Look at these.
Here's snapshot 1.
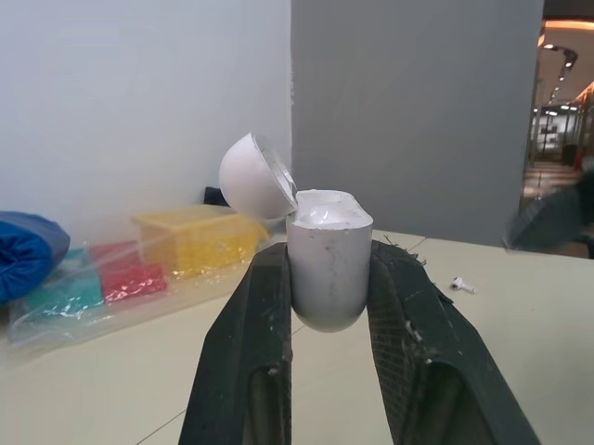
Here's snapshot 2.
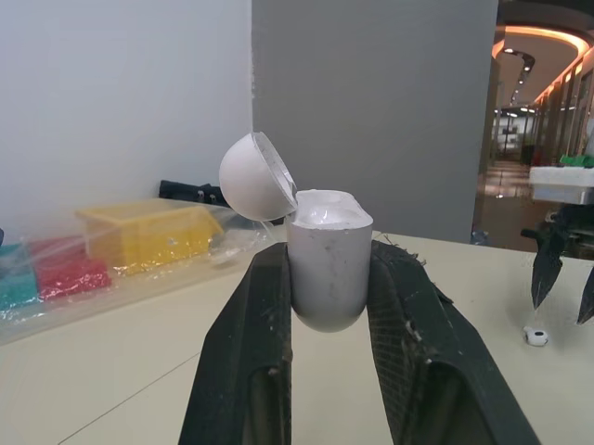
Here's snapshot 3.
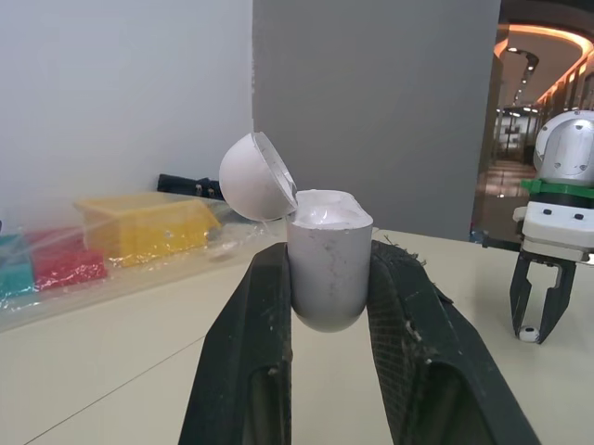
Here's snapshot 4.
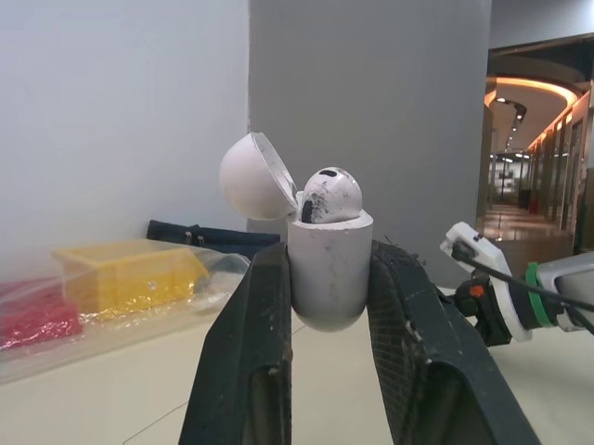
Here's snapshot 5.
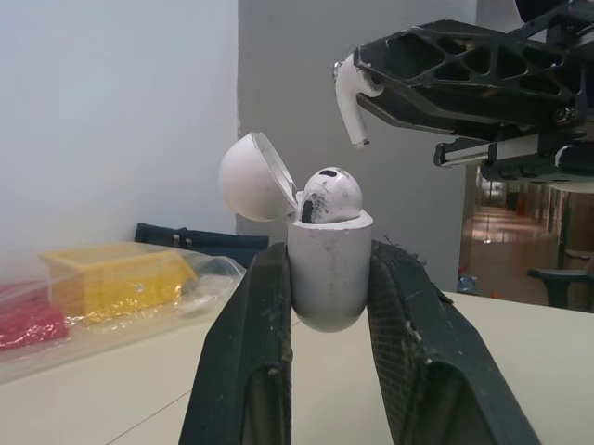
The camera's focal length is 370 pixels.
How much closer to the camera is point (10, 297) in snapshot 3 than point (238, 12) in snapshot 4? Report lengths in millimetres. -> 581 mm
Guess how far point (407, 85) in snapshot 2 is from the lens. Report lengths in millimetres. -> approximately 827 mm
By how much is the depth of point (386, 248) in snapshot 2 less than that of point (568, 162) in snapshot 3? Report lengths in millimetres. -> 203 mm
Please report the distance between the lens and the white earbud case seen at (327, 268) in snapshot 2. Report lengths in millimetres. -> approximately 81 mm
